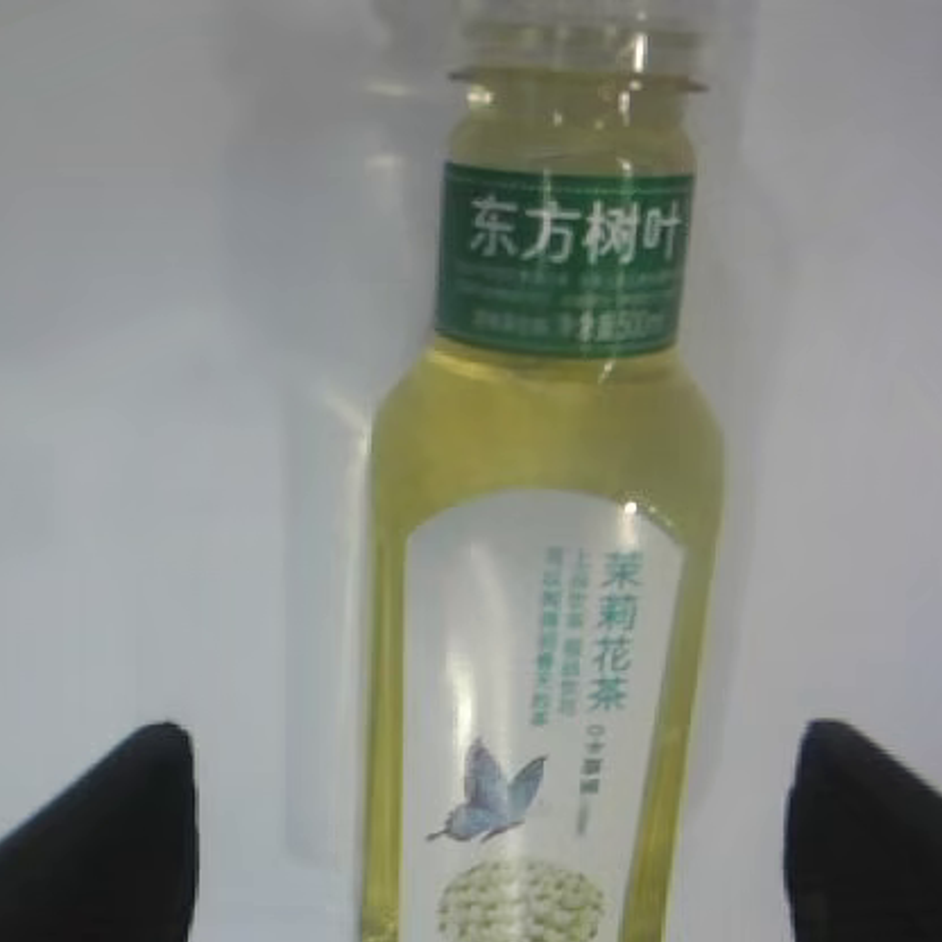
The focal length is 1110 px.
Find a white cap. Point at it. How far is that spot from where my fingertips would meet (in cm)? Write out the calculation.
Where the fingertips would meet: at (493, 799), depth ≈ 12.0 cm
White cap: at (660, 44), depth ≈ 20.2 cm
Ahead = object depth − fingertip depth = 20.2 − 12.0 = 8.2 cm
Right of the fingertips ≈ 3.1 cm
Down from the fingertips ≈ -11.5 cm
Distance = √(ahead² + right² + down²) = √(8.2² + 3.1² + (-11.5)²) = 14.5 cm
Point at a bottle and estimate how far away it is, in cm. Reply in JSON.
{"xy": [549, 447], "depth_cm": 16.7}
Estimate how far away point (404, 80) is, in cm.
20.4
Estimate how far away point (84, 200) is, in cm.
21.2
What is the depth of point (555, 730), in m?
0.18
